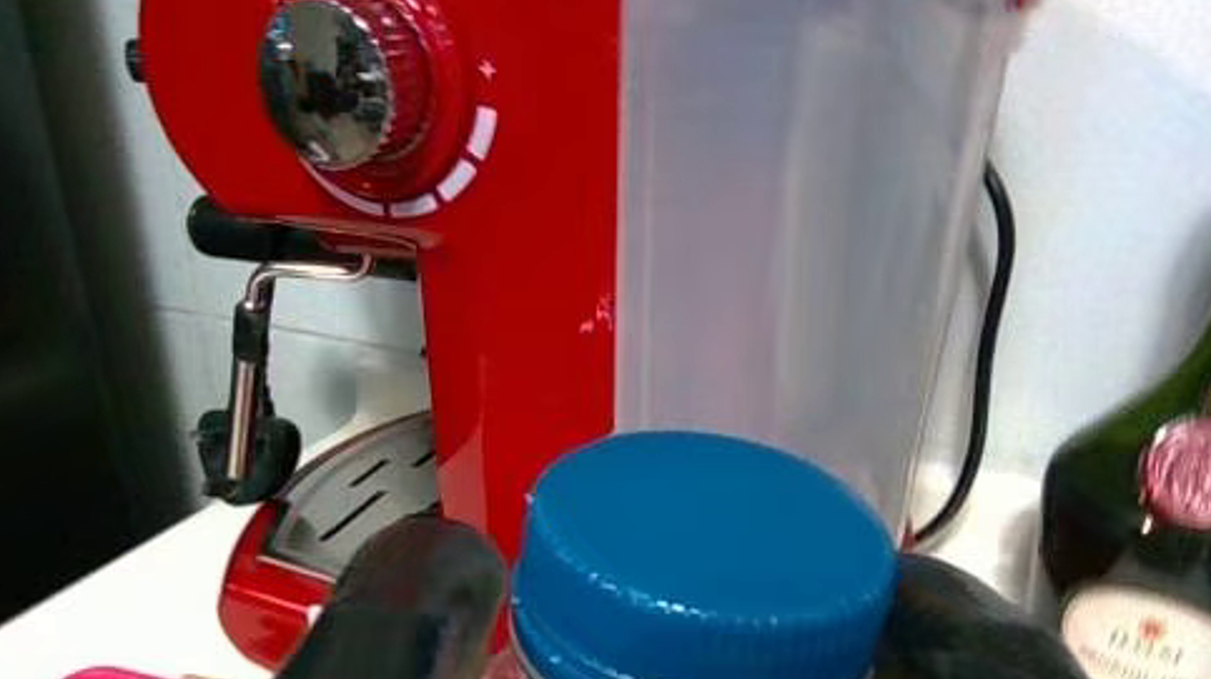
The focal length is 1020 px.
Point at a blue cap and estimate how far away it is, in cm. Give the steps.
Pixel: (703, 592)
Edges: (523, 558), (879, 632)
Size in the image = √((879 − 523)² + (632 − 558)²) = 364 px
Actual size ≈ 2.9 cm
Distance = focal length × actual size / size in the image = 1020 × 2.9 / 364 = 8.1 cm
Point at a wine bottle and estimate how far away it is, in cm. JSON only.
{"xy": [1209, 524], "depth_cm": 31.3}
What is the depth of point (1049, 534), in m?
0.355
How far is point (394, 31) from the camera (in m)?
0.247
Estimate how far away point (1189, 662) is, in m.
0.324
